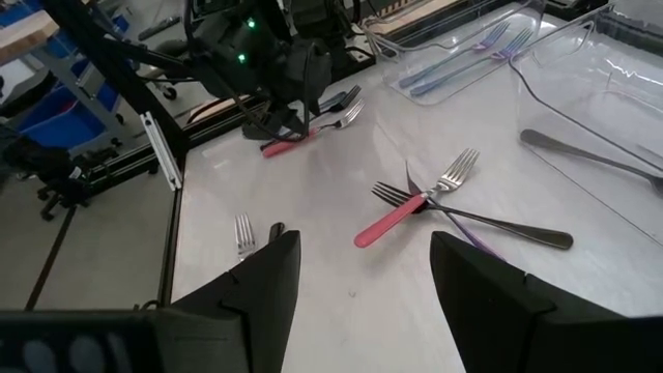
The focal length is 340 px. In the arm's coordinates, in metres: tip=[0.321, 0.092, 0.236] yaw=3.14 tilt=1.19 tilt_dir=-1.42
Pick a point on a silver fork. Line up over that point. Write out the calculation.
Silver fork: at (454, 176)
Where the gripper would land: below the picture
Error right in the picture ≈ 0.060 m
Error up in the picture ≈ 0.251 m
Picture right, in the arm's axes = (cos(yaw), sin(yaw)) = (cos(3.14), sin(3.14)) = (-1.000, 0.002)
Picture up, in the arm's axes = (-sin(yaw), cos(yaw)) = (-0.002, -1.000)
Move = error right × picture right + error up × picture up = 0.060 × (-1.000, 0.002) + 0.251 × (-0.002, -1.000) = (-0.061, -0.251) m
New position = tip + move = (0.321, 0.092) + (-0.061, -0.251) = (0.260, -0.159) m
Distance to move = √((-0.061)² + (-0.251)²) = 0.258 m
Lined up before moving (within 0.02 m)? 0.258 ≥ 0.02, so no
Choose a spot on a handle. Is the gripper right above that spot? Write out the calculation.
Handle: at (367, 237)
Where the gripper would land: below the picture
Error right in the picture ≈ -0.051 m
Error up in the picture ≈ 0.161 m
Picture right, in the arm's axes = (cos(yaw), sin(yaw)) = (cos(3.14), sin(3.14)) = (-1.000, 0.002)
Picture up, in the arm's axes = (-sin(yaw), cos(yaw)) = (-0.002, -1.000)
Move = error right × picture right + error up × picture up = -0.051 × (-1.000, 0.002) + 0.161 × (-0.002, -1.000) = (0.051, -0.161) m
New position = tip + move = (0.321, 0.092) + (0.051, -0.161) = (0.372, -0.069) m
Distance to move = √(0.051² + (-0.161)²) = 0.169 m
Lined up (within 0.02 m)? 0.169 ≥ 0.02, so no
